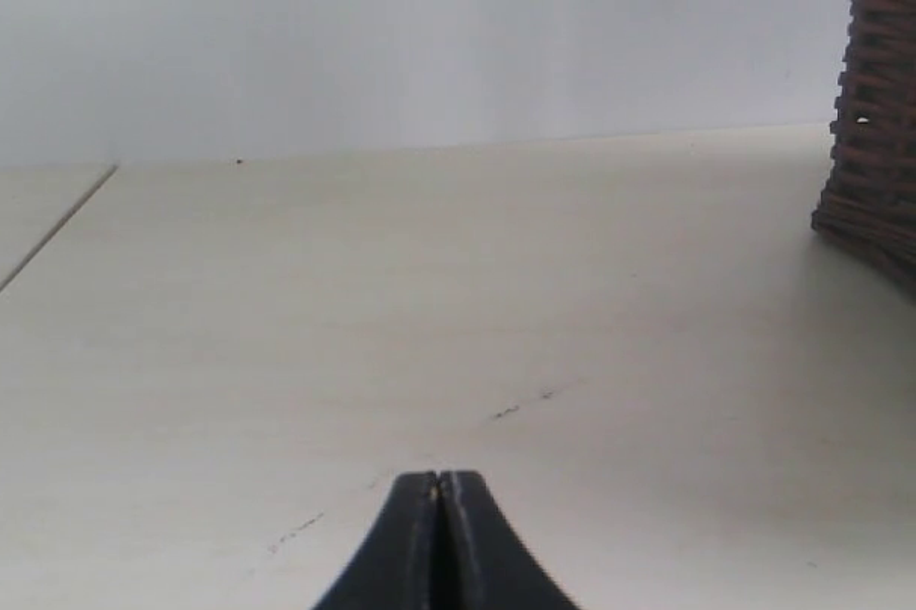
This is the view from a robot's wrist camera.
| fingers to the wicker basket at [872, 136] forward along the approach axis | 0.320 m |
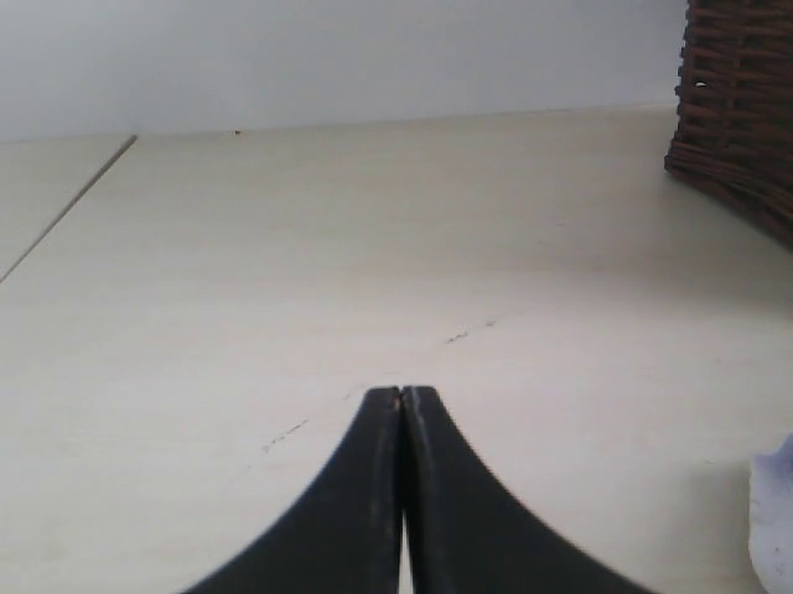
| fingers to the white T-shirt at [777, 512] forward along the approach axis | 0.109 m |
